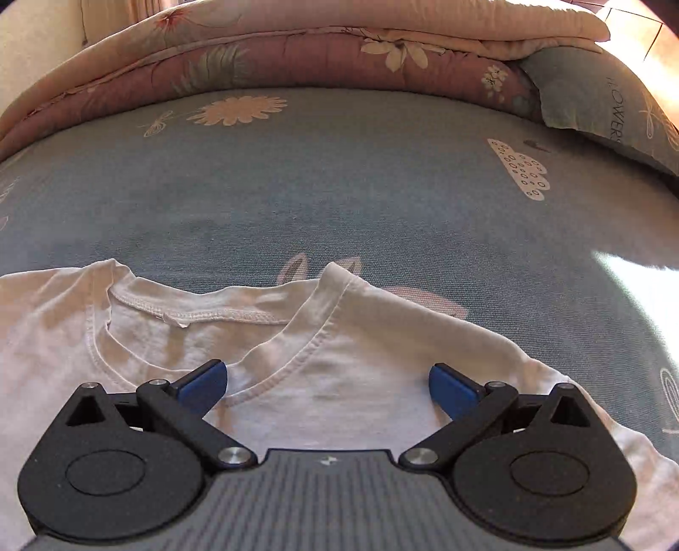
Operator: Depth estimate for the surface at 502,93, please. Give it in cm. A rough figure will do.
Robot: 42
Operator: For the surface at 231,108 and the surface at 216,332, how much farther from the camera is the first? Give it in cm. A rough figure will do.
Robot: 25
Operator: Tell me if the surface at 313,353 is farther away than the surface at 371,93.
Robot: No
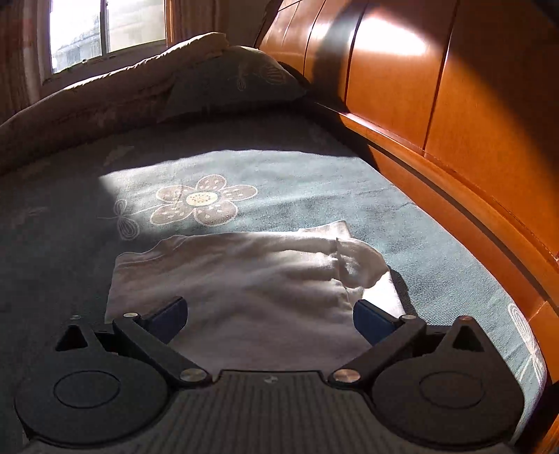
Operator: Depth estimate for the surface at 462,265, please. Give it in cm. A rough figure will do.
Robot: 25
Operator: For the surface at 79,294 and the surface at 281,331, how much farther from the camera is the first? Give it in cm. A rough figure will do.
Robot: 4
Operator: Tell me if the surface at 149,45 is farther away than the surface at 429,68.
Robot: Yes
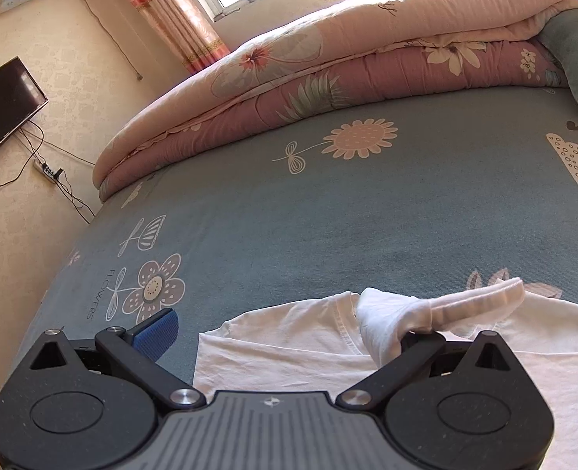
Operator: Depth estimate for the surface at 298,35, please. Give it in cm. A rough figure will do.
Robot: 53
Operator: For the surface at 162,192 and the surface at 292,417, how much farther from the camera is the first? Give it in cm. A rough figure will do.
Robot: 71
Operator: Tell me if the surface at 257,182 is farther away than the surface at 414,174.
Robot: Yes
